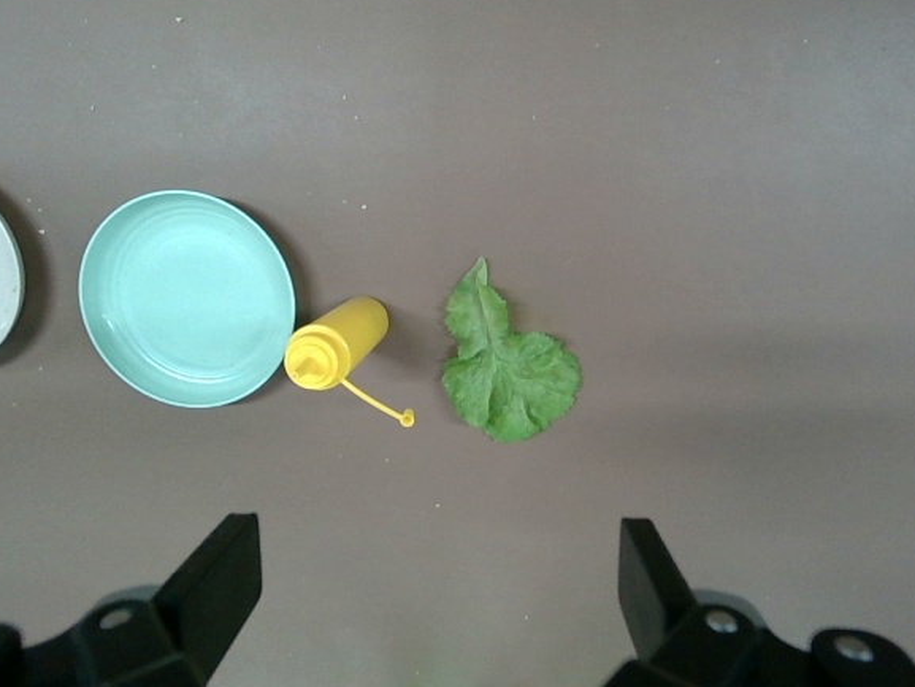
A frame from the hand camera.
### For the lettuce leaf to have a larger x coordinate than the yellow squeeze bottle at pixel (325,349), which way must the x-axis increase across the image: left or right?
Right

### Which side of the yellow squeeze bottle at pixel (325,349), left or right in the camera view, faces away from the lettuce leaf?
Left

